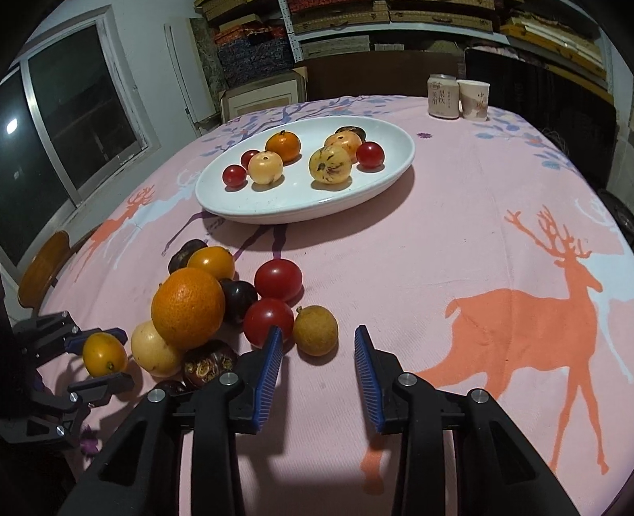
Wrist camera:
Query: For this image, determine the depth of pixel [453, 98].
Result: Approximately 35.1 centimeters
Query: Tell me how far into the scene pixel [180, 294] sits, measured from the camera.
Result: Approximately 11.1 centimeters
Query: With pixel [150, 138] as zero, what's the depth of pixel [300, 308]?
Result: Approximately -98.2 centimeters
